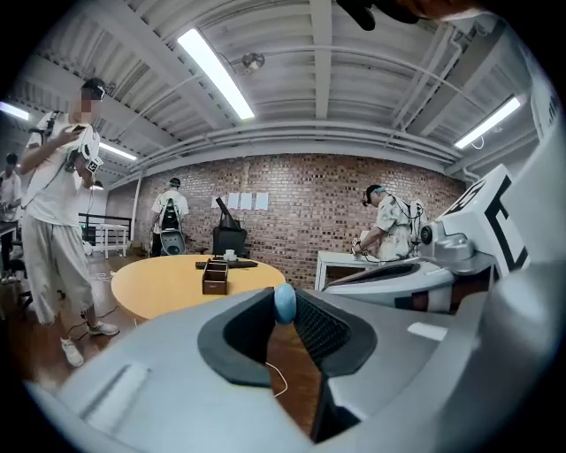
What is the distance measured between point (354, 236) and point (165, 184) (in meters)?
4.367

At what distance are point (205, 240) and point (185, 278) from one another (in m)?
2.047

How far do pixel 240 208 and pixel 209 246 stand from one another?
0.972 meters

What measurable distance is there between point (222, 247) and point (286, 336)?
1.422 meters

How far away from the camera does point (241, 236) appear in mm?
1928

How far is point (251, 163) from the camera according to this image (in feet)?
7.524

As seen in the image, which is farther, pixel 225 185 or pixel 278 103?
pixel 225 185

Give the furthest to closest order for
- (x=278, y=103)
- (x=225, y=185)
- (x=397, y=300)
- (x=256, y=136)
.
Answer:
(x=225, y=185)
(x=256, y=136)
(x=278, y=103)
(x=397, y=300)

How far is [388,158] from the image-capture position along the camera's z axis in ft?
6.058

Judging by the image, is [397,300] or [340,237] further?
[340,237]

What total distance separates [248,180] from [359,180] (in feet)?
6.234

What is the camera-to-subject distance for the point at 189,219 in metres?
2.487

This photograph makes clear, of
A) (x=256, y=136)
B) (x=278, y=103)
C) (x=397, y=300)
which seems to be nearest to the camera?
(x=397, y=300)

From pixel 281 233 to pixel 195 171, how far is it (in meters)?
2.351

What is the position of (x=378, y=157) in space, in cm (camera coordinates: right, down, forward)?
(165.7, -117.5, 188.4)

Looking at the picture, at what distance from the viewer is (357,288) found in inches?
3.49

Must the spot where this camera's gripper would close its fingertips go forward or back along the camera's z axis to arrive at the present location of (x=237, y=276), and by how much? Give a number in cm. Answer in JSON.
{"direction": "forward", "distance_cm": 62.5}

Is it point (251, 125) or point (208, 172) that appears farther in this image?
point (208, 172)

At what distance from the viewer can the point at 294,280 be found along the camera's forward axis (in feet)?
6.642

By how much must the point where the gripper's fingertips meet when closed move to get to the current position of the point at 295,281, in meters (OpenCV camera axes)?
(0.201, 0.861, 1.911)

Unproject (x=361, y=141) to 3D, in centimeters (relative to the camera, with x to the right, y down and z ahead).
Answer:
(124.4, -132.4, 173.4)

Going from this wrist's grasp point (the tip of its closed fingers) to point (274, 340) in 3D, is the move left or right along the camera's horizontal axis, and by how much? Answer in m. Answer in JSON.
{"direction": "left", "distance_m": 0.085}

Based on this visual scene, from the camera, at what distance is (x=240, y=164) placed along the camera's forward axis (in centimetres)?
233.3

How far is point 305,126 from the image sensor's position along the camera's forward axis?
1955mm

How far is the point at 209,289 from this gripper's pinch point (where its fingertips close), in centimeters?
53.4

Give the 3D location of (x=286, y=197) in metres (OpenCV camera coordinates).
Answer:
(0.069, -0.435, 2.132)

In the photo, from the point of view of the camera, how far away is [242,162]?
2328mm
